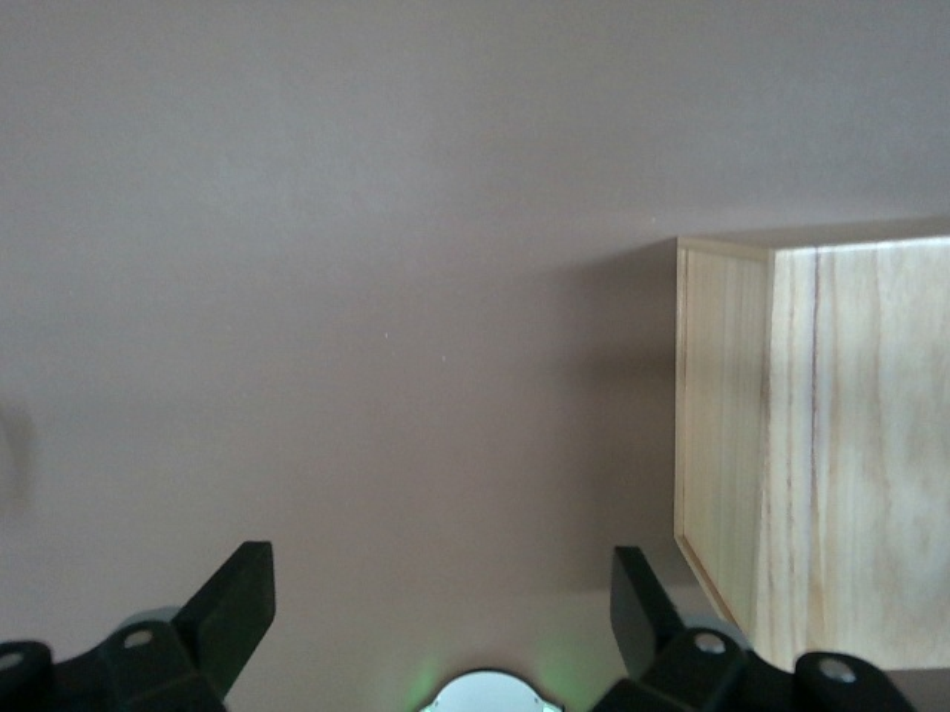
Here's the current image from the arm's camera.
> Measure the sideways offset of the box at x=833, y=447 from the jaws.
265 millimeters to the right.
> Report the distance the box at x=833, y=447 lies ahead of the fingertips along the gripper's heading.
Approximately 247 millimeters.
